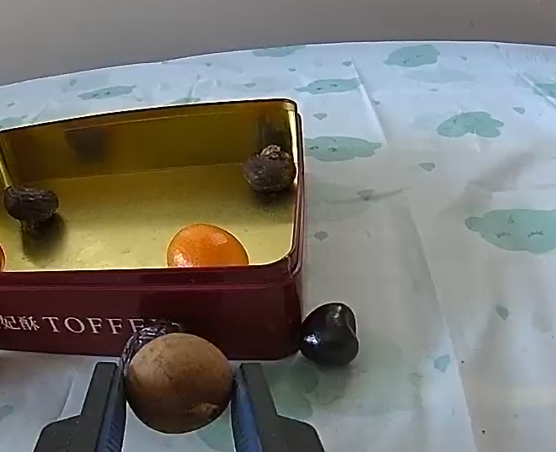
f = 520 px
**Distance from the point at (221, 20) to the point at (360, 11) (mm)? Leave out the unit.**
198

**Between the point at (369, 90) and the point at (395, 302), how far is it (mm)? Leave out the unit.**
285

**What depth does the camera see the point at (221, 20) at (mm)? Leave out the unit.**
700

